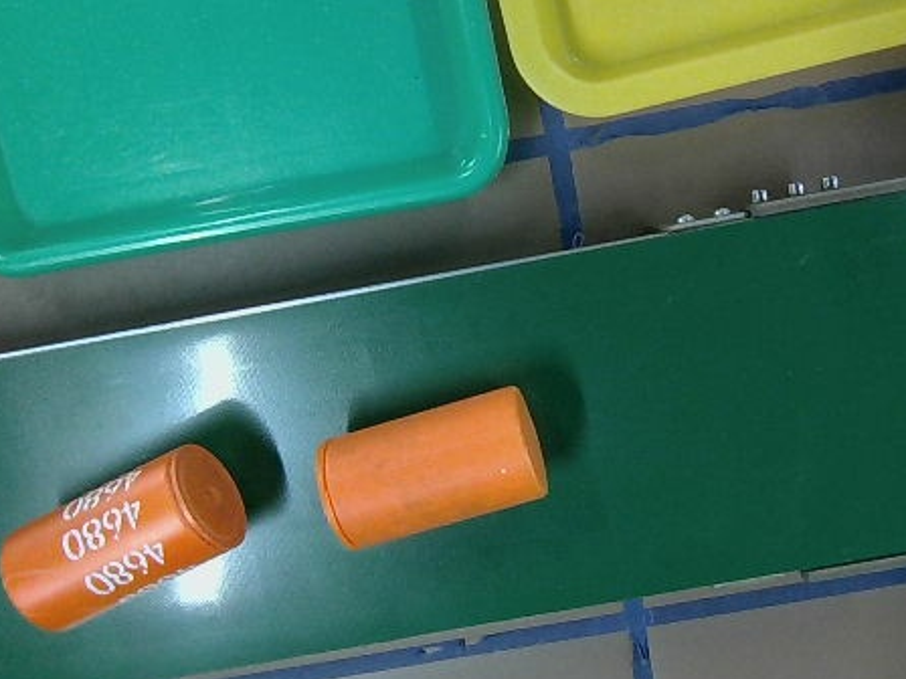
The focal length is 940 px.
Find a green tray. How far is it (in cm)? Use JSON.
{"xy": [741, 384], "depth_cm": 38.2}
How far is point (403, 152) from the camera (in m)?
0.43
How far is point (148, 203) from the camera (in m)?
0.43
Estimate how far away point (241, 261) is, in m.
0.44
